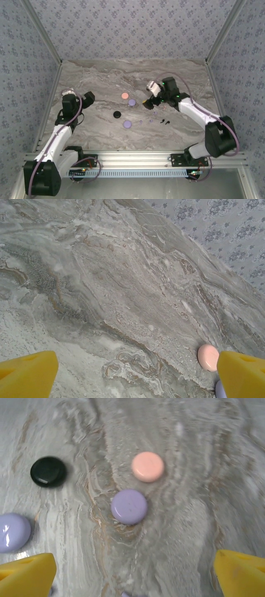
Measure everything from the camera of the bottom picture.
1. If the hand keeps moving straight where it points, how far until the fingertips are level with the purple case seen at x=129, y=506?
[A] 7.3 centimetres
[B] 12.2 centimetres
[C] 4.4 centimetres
[B] 12.2 centimetres
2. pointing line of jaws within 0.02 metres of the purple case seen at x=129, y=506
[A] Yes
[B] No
[B] No
